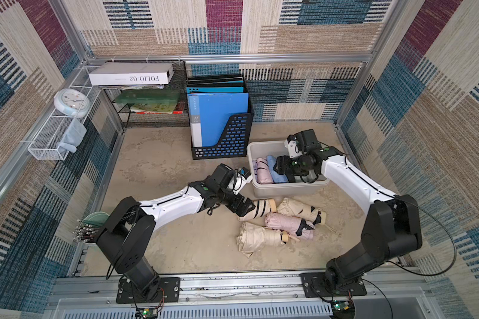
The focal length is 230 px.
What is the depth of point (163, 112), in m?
0.995
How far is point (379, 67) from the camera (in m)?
0.956
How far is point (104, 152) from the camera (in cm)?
111.3
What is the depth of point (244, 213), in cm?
75.7
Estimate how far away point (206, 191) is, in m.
0.654
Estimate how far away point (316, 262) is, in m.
0.809
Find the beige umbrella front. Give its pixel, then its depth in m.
(251, 238), 0.796 m
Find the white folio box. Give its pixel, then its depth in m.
(164, 71), 0.809 m
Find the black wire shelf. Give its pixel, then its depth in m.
(139, 106), 1.026 m
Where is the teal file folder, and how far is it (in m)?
(192, 89), 0.941 m
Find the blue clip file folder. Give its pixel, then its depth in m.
(210, 113), 0.942 m
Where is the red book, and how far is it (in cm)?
(179, 109), 102.5 cm
